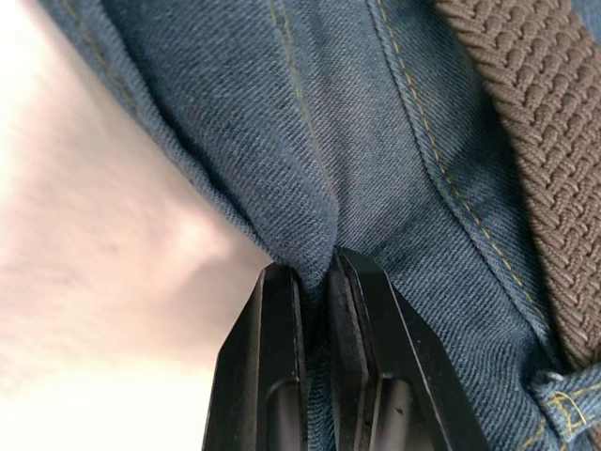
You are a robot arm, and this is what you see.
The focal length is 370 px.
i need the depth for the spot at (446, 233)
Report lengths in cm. 9.7
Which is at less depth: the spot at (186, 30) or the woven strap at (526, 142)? spot at (186, 30)
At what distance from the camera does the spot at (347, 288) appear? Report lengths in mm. 73
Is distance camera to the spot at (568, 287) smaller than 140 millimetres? yes
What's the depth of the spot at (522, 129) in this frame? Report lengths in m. 0.091
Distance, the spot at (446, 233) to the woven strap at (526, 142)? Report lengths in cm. 3.1
